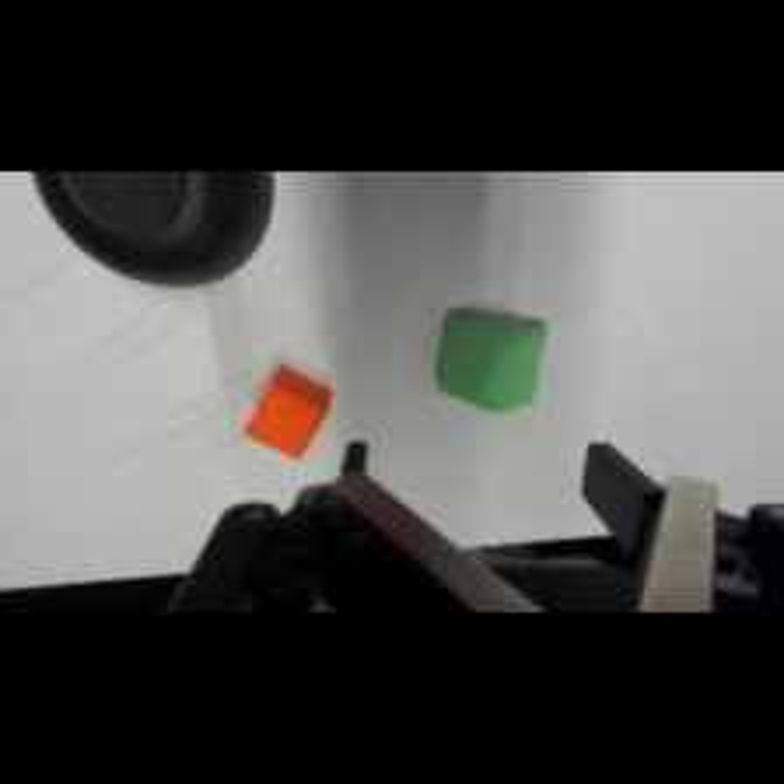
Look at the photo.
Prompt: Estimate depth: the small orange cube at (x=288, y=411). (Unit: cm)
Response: Around 36.9 cm.

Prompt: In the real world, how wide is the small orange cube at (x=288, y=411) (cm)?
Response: Around 5.1 cm.

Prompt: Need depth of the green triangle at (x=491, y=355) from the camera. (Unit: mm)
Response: Around 370 mm.

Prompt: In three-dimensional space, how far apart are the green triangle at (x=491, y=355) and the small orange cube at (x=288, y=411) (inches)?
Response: Around 7.2 in.

